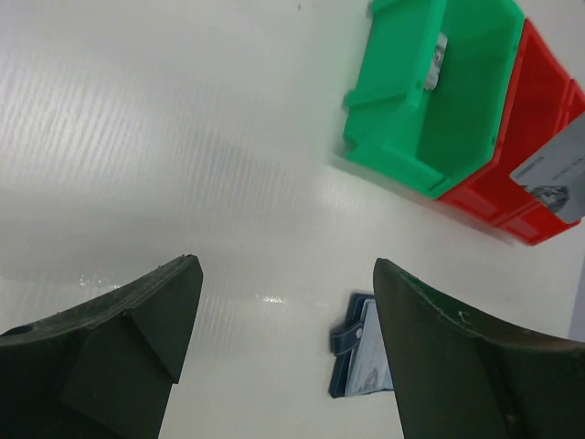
What's the distance to the spot at pixel (215, 198) from the camera position? In centimeters, please. Answer in JSON.
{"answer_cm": 26.0}
What's the distance to the silver-grey credit card located at (553, 174) from the camera position? In centimeters, please. Answer in JSON.
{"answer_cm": 24.2}
What's the distance to the card holder located at (359, 361) from the camera position? In centimeters, please. Answer in JSON.
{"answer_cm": 34.3}
What's the distance to the spot at pixel (109, 281) from the camera position? In centimeters, please. Answer in JSON.
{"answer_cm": 22.6}
What's the distance to the spot at pixel (451, 343) from the camera position? In centimeters, please. Answer in JSON.
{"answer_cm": 7.2}
What's the distance to the spot at pixel (211, 325) from the camera position? In centimeters, please. Answer in JSON.
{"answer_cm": 26.9}
